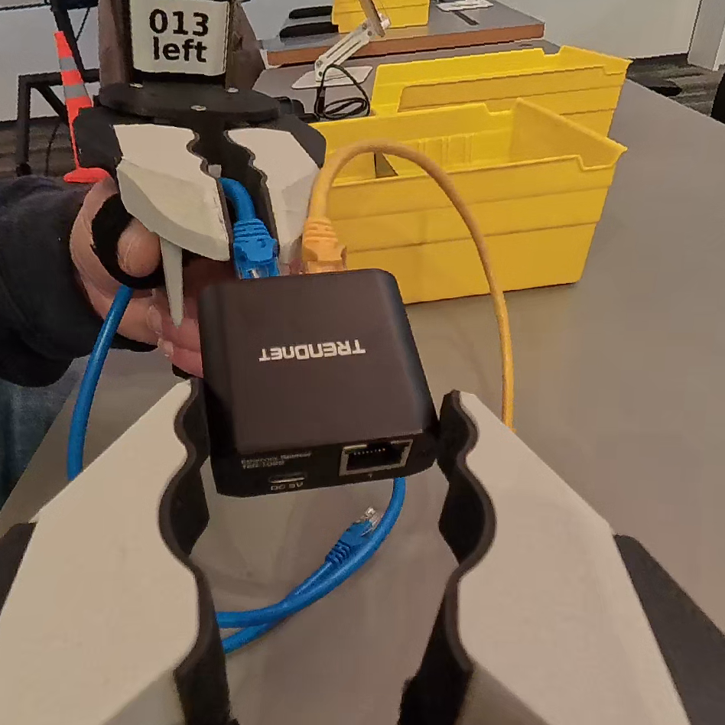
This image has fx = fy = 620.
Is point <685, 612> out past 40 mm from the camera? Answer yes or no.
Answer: yes
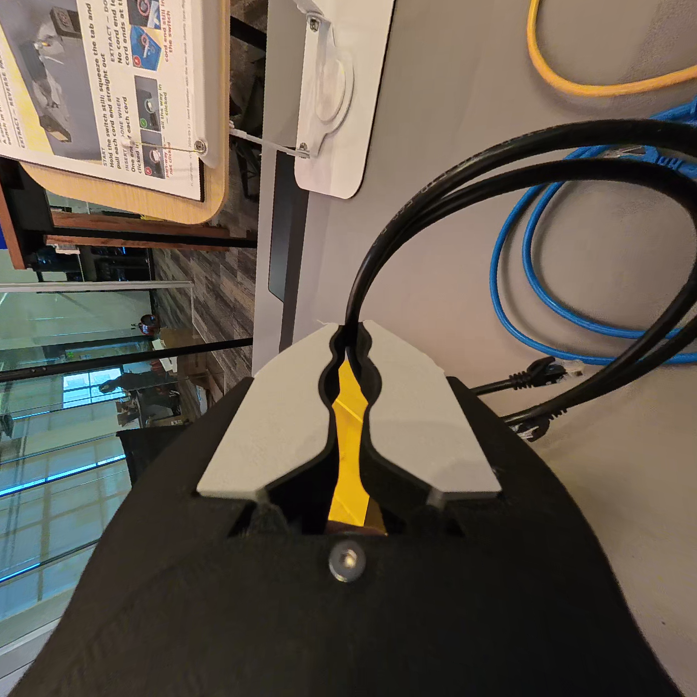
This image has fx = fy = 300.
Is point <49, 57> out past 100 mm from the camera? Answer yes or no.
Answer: yes
